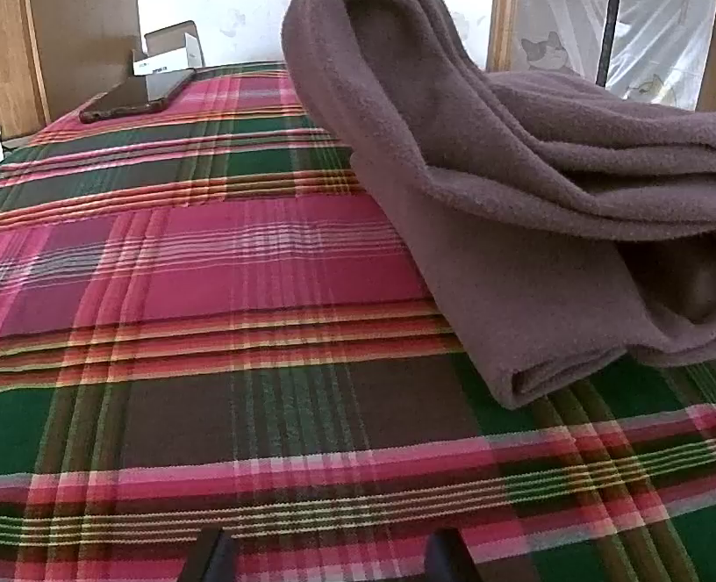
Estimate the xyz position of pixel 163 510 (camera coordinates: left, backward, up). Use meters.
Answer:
(0.055, -0.136, -0.060)

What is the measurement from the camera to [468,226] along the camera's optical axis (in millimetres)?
197

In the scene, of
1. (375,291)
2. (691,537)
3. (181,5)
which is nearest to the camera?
(691,537)

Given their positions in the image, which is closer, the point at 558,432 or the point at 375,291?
the point at 558,432

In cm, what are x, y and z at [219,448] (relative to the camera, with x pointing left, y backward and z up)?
(4.2, -15.6, -4.7)

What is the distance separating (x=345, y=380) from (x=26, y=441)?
113mm

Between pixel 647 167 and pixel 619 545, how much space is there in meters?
0.11

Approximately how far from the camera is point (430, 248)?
0.688ft

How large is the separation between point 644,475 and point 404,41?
154 mm

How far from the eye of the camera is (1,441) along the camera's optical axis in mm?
150

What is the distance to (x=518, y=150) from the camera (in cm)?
13.9

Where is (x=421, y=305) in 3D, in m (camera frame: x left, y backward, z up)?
(-0.026, -0.220, -0.005)

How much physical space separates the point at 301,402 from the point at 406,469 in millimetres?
42

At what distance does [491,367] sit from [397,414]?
3.5cm

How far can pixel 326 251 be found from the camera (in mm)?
249

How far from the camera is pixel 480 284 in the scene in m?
0.18

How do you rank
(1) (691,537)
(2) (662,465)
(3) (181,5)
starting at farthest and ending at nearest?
1. (3) (181,5)
2. (2) (662,465)
3. (1) (691,537)

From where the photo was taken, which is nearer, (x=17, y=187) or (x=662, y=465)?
(x=662, y=465)

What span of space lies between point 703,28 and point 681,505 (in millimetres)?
2129

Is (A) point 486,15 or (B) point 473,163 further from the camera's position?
(A) point 486,15

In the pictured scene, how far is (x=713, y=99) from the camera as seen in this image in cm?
133.3

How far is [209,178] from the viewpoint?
1.032 ft

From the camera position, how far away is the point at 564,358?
0.544 feet
